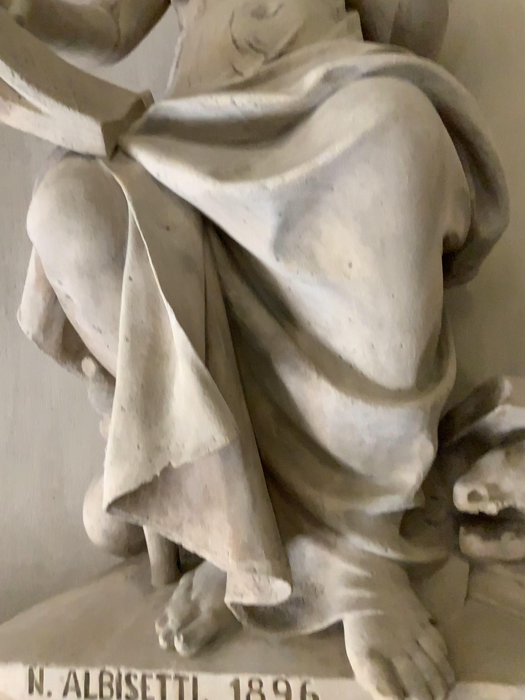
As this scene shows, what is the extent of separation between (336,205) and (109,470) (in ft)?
2.04

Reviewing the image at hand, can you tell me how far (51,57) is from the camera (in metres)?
1.33

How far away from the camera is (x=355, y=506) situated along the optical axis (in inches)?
48.3

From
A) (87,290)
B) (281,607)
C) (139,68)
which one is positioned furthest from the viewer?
(139,68)

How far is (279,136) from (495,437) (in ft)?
2.73

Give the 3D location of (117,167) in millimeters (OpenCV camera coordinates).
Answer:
(-300, -373, 1206)

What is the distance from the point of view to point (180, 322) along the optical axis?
1.08 metres

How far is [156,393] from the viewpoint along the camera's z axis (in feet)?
3.58

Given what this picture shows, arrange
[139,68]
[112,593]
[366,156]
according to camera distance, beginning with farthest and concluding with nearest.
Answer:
[139,68]
[112,593]
[366,156]

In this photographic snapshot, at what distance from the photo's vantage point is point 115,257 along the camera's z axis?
46.3 inches

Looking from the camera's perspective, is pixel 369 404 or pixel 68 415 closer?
pixel 369 404

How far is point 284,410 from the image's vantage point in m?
1.23

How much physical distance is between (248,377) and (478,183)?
666 millimetres

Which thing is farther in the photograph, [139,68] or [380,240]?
[139,68]

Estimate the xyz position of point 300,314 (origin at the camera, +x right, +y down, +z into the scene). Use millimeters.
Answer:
(74, -67, 1169)

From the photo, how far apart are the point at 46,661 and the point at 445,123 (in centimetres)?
142

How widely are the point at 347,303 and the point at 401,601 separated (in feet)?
2.06

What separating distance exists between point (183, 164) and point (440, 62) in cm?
156

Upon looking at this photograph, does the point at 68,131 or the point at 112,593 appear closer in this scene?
the point at 68,131

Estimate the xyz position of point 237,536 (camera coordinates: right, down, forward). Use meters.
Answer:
(-0.05, 0.35, 1.09)

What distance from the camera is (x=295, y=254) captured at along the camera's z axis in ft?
3.54

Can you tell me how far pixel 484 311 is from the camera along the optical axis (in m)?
2.09

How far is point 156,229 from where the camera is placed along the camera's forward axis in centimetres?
113
